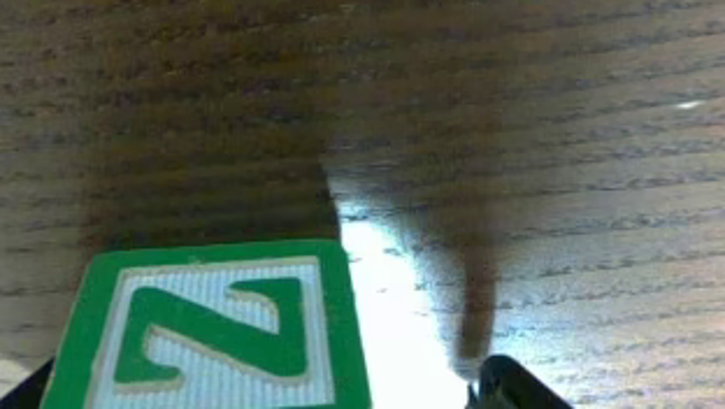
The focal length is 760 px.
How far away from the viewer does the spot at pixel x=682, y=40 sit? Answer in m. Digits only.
0.083

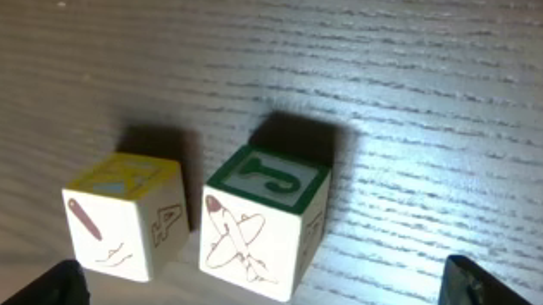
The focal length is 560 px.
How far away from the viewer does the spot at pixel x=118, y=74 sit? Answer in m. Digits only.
0.190

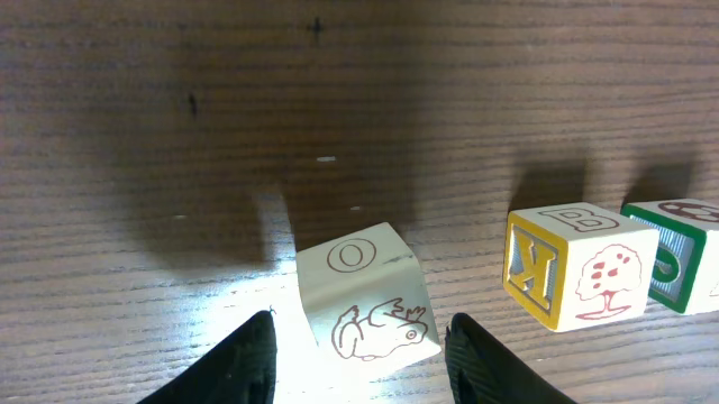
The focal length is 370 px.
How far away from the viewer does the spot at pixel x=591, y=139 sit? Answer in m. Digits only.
0.125

